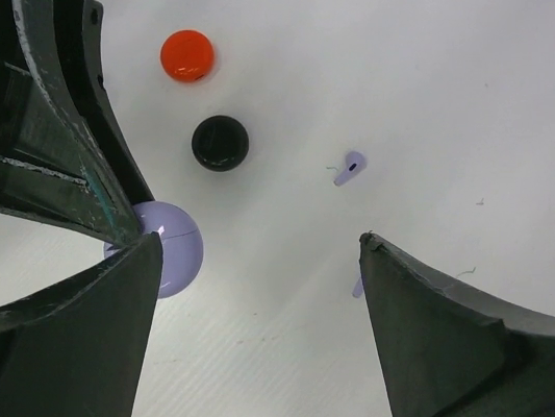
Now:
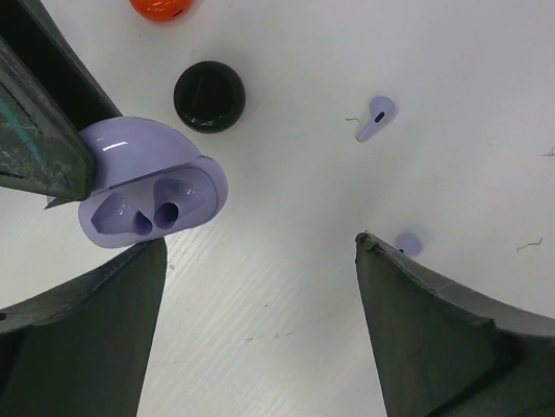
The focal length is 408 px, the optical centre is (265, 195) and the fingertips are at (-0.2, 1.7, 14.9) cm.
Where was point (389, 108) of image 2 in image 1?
[360, 161]
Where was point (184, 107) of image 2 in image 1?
[200, 150]
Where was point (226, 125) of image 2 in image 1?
[232, 166]
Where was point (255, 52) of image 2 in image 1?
[258, 110]
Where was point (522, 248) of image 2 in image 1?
[460, 275]
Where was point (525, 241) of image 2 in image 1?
[462, 269]
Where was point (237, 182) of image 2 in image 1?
[239, 213]
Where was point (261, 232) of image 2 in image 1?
[255, 255]
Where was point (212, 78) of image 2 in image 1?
[224, 129]
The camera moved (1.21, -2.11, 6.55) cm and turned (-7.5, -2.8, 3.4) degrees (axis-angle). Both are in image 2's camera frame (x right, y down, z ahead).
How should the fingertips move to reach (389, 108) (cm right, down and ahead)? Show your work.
In image 1: (360, 161)
Lens distortion: small
Corrected for the turn = (360, 161) rotated by (7.5, 2.8, -3.4) degrees = (380, 99)
Disparity in x = 380 - 389 = -9 px, too small to triangulate
Depth by eye: about 26.0 cm
Right of the camera = (x - centre x) * depth / focal length = (389 - 265) * 26.0 / 408 = 7.9 cm
Down from the camera = (y - centre y) * depth / focal length = (108 - 195) * 26.0 / 408 = -5.5 cm
Offset = (right, down, depth) - fingertips = (7.9, -5.5, 26.0) - (-0.2, 1.7, 14.9) = (8.1, -7.2, 11.1) cm
Is that point where the fingertips would close? no
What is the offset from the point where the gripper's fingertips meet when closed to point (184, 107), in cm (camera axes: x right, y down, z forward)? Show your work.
In image 1: (200, 150)
Lens distortion: small
Corrected for the turn = (200, 150) rotated by (7.5, 2.8, -3.4) degrees = (215, 99)
Disparity in x = 215 - 184 = 31 px
Pixels from centre = 215 - 265 = -50 px
Depth = (focal length * move right - pixels from centre * move ahead) / disparity = (408 * 1.21 - (-50) * 6.55) / 31 = (493.68 - (-327.5)) / 31 = 821.18 / 31 = 26.5 cm
Right of the camera = (x - centre x) * depth / focal length = (184 - 265) * 26.5 / 408 = -5.3 cm
Down from the camera = (y - centre y) * depth / focal length = (107 - 195) * 26.5 / 408 = -5.7 cm
Offset = (right, down, depth) - fingertips = (-5.3, -5.7, 26.5) - (-0.2, 1.7, 14.9) = (-5.1, -7.4, 11.6) cm
Is that point where the fingertips would close? no
